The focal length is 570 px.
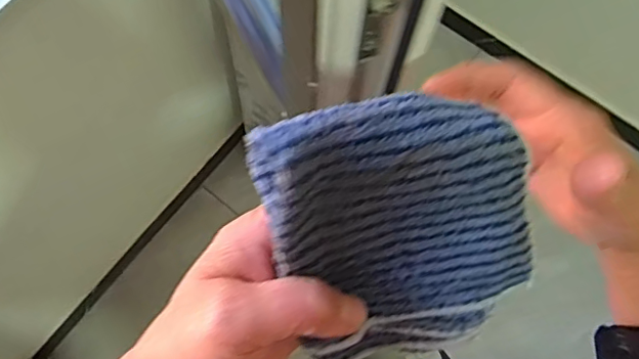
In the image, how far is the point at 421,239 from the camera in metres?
0.23

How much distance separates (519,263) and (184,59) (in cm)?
96.0

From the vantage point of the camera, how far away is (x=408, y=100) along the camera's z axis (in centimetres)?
21.2

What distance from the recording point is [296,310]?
205mm

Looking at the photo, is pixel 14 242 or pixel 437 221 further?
pixel 14 242

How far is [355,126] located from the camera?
0.670 ft

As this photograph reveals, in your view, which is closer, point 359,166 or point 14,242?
point 359,166

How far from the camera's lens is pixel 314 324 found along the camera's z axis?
20.9 cm

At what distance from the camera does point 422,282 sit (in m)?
0.24

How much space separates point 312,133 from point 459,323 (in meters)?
0.11

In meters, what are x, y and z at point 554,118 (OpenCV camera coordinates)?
(0.111, -0.029, 0.272)

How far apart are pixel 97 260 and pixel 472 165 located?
120.2 cm

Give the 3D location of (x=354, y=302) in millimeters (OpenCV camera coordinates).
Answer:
(14, 48, 225)

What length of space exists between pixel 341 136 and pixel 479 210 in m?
0.07

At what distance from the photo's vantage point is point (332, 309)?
0.697 ft

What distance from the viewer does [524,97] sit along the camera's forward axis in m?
0.28

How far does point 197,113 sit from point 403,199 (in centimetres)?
104.8

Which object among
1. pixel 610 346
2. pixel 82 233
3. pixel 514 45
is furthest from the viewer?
pixel 514 45

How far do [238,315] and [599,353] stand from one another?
215 millimetres

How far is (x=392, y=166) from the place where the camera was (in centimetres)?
21.2

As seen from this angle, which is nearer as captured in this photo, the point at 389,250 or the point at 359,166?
the point at 359,166

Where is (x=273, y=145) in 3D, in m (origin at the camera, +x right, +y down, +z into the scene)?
(-0.016, -0.012, 0.195)

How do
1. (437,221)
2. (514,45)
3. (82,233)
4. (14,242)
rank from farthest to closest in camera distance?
(514,45) > (82,233) > (14,242) > (437,221)
